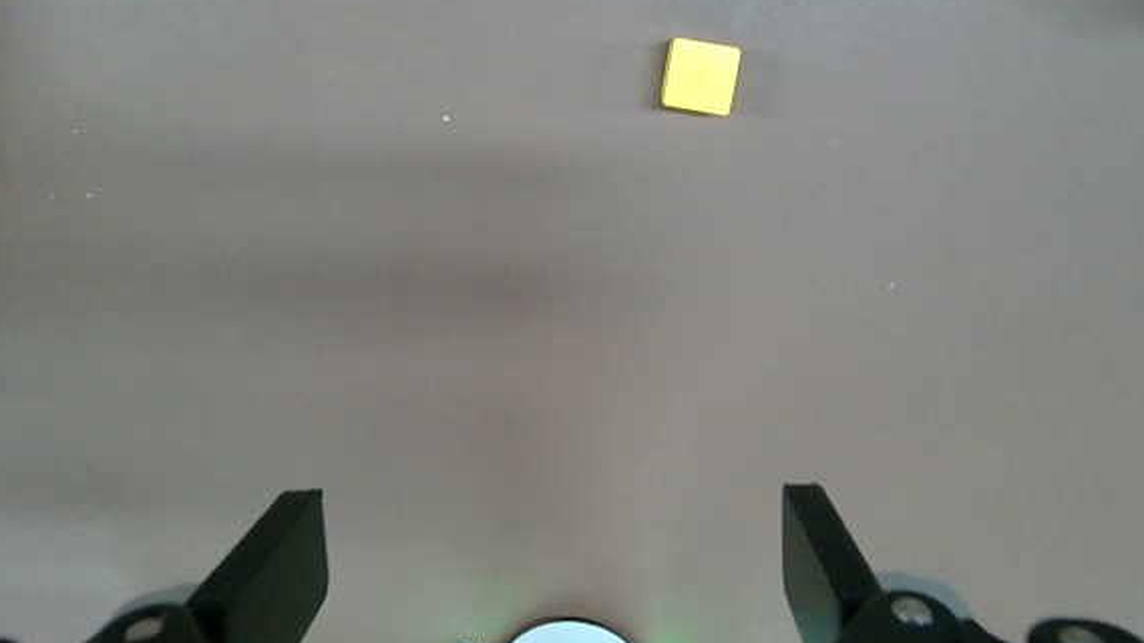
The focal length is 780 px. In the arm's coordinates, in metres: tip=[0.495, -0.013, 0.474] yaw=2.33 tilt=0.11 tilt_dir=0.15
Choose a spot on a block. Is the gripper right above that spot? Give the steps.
Block: at (702, 79)
Where the gripper would land: (624, 171)
Gap right in the image ≈ 0.059 m
Gap up in the image ≈ 0.074 m
Image right, in the arm's axes = (cos(yaw), sin(yaw)) = (cos(2.33), sin(2.33)) = (-0.688, 0.725)
Image up, in the arm's axes = (-sin(yaw), cos(yaw)) = (-0.725, -0.688)
Move = gap right × image right + gap up × image up = 0.059 × (-0.688, 0.725) + 0.074 × (-0.725, -0.688) = (-0.094, -0.008) m
Goal = tip + move = (0.495, -0.013) + (-0.094, -0.008) = (0.401, -0.021) m
Distance to move = √((-0.094)² + (-0.008)²) = 0.094 m
Lined up (within 0.02 m)? 0.094 ≥ 0.02, so no
